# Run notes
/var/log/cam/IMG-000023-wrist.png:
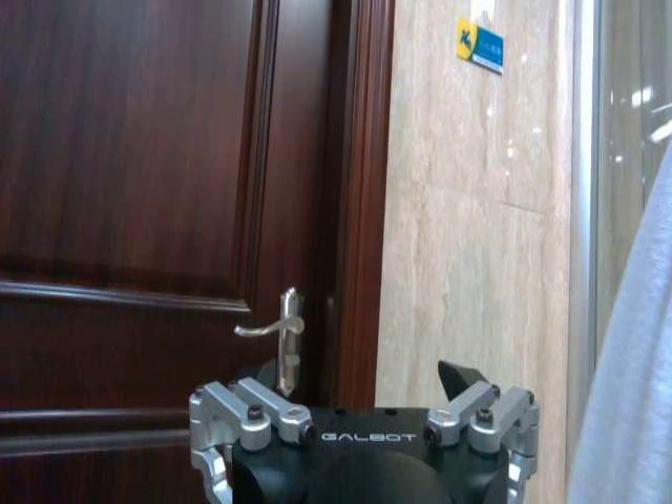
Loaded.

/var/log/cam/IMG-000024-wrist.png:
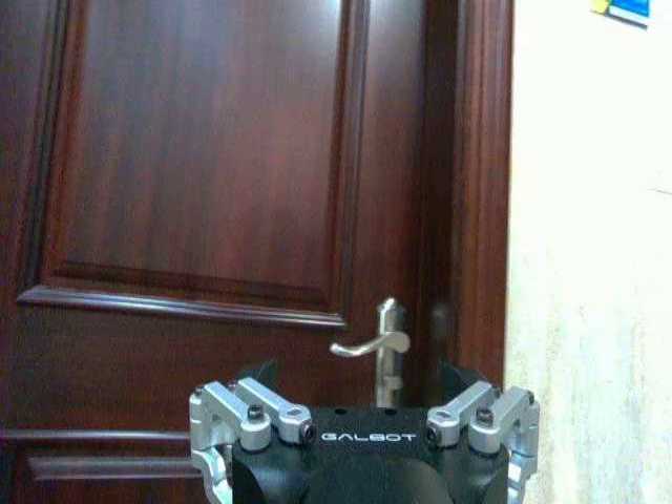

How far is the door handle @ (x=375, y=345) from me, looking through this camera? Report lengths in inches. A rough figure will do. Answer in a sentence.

I'd say 19 inches.

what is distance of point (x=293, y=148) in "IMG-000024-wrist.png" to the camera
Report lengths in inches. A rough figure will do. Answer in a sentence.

I'd estimate 21 inches.

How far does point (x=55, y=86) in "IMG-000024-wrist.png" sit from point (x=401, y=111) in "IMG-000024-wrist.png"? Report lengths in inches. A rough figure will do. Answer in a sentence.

They're about 20 inches apart.

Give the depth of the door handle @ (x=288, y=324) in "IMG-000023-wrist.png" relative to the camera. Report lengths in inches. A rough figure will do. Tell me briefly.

23 inches, roughly.

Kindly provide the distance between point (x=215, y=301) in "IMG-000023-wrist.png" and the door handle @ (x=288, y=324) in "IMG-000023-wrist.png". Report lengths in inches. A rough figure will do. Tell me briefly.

Around 5 inches.

